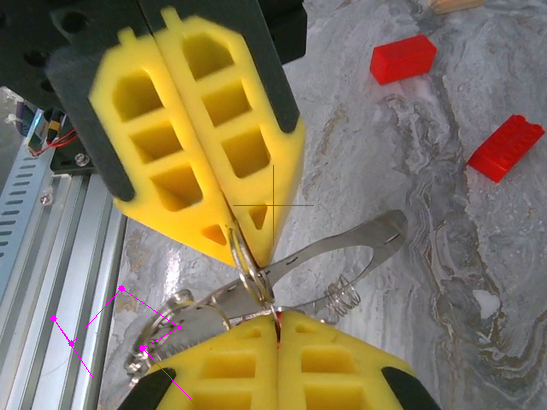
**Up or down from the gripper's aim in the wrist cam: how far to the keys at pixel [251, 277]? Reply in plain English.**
Approximately 1.5 cm up.

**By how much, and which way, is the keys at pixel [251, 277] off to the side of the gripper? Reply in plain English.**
0.7 cm to the left, more or less.

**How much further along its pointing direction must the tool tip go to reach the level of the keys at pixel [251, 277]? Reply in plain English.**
Approximately 0.5 cm.

